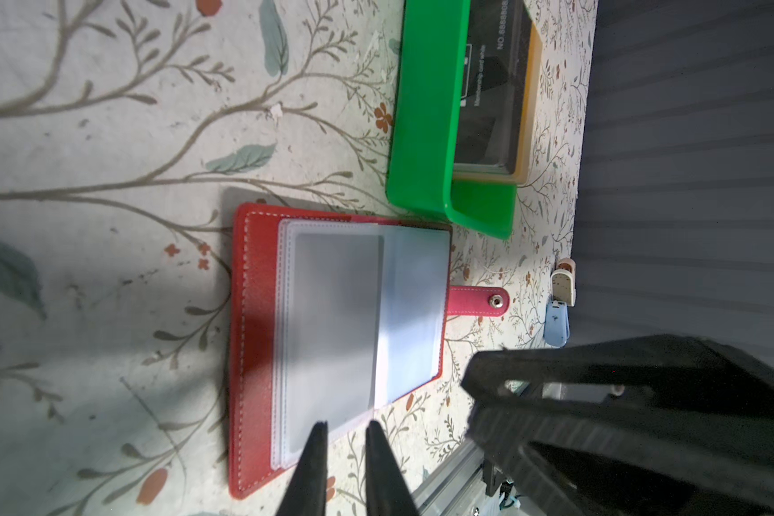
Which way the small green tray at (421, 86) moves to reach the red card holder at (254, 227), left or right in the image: left.
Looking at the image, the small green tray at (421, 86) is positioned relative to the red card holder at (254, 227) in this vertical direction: up.
